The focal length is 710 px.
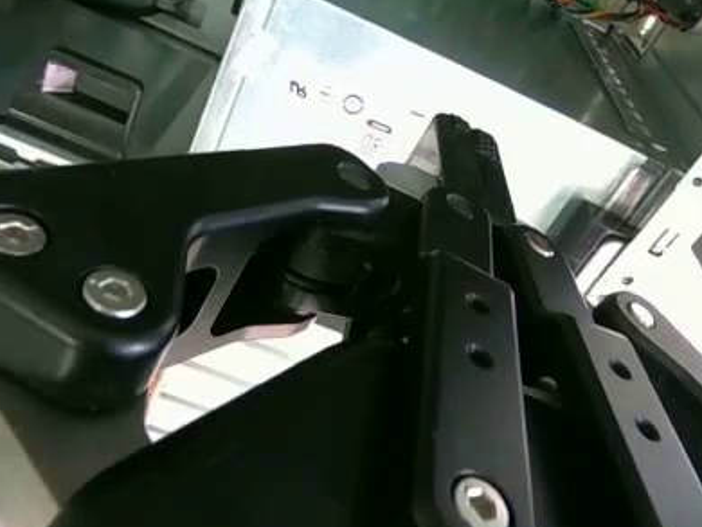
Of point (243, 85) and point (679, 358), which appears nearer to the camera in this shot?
point (679, 358)

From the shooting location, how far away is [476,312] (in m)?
0.090

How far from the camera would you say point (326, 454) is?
0.240 feet

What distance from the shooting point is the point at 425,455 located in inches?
2.62

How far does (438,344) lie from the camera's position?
8.1 centimetres

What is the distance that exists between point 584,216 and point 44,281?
0.187m

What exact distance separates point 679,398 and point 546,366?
0.021m

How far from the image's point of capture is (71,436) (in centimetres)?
7.2

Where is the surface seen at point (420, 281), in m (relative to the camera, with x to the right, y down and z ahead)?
(0.009, 0.002, 0.096)

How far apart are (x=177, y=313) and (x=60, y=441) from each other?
16 mm

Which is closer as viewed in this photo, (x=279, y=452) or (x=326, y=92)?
(x=279, y=452)

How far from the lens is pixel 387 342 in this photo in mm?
90

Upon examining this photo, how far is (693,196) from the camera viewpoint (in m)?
0.206

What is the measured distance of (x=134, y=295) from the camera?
0.252ft

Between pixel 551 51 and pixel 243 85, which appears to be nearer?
pixel 243 85

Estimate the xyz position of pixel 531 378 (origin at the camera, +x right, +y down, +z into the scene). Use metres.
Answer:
(0.025, 0.016, 0.100)

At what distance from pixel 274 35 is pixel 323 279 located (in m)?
0.116

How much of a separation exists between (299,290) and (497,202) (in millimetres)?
43

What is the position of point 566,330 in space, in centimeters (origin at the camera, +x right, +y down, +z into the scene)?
(2.9, 0.9, 9.6)

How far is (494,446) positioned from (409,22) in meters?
0.173

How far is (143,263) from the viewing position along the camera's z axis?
81mm

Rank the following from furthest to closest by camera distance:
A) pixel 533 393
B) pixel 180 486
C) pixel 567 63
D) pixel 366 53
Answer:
pixel 567 63 > pixel 366 53 > pixel 533 393 > pixel 180 486

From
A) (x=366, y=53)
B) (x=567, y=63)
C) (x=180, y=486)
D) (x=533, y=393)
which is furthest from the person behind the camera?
(x=567, y=63)
